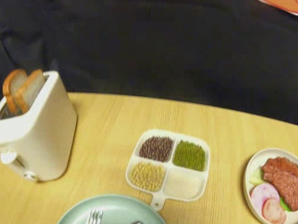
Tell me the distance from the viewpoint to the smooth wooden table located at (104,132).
49.9 centimetres
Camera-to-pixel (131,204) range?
31.2 centimetres
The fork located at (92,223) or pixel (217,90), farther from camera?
pixel (217,90)
